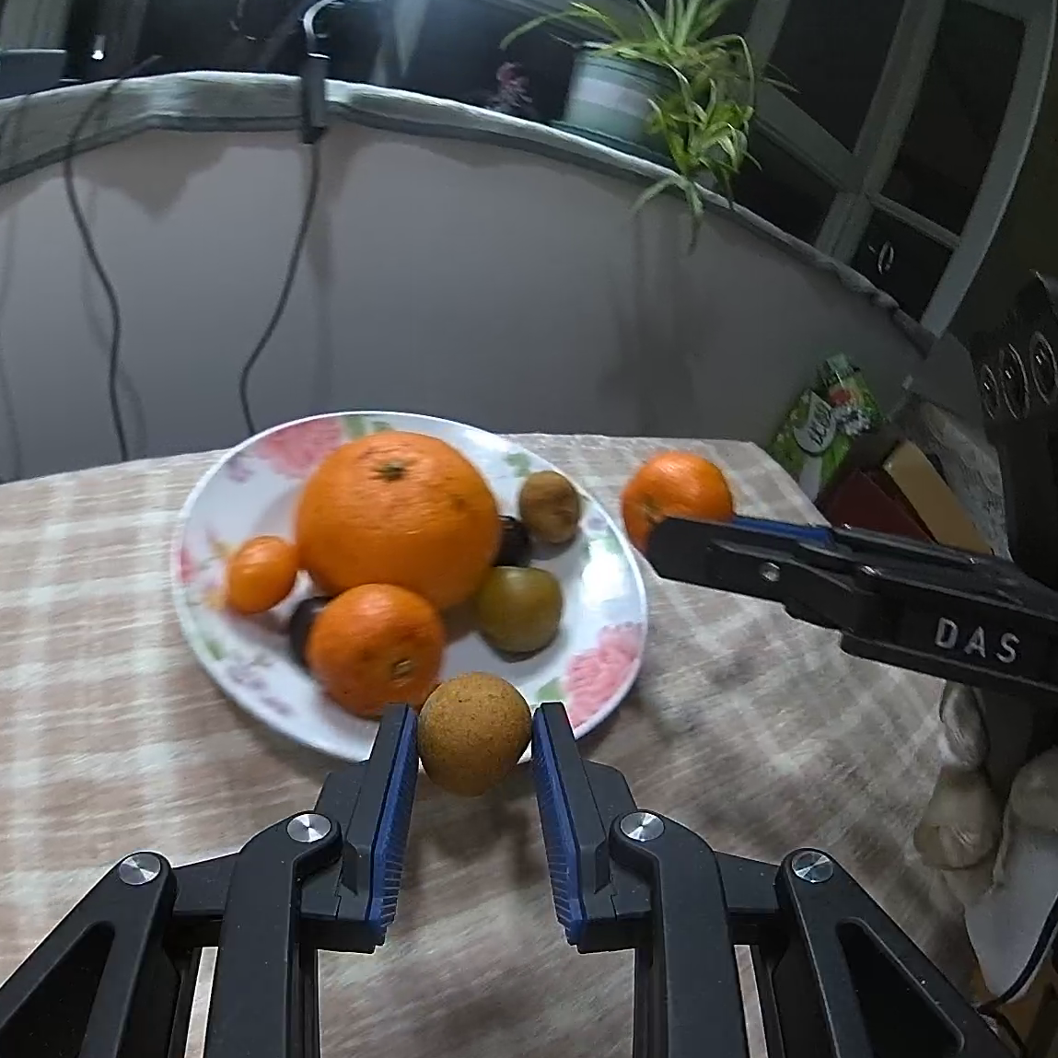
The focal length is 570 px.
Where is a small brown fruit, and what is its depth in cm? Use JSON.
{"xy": [473, 720], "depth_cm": 10.9}
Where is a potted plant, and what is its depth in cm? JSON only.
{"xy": [682, 118], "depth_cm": 29.3}
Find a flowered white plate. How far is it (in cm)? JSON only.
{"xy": [248, 496], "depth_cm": 21.0}
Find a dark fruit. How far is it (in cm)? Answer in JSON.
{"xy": [519, 546], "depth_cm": 23.2}
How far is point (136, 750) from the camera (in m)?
0.15
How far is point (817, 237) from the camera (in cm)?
143.3
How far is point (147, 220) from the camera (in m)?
0.28
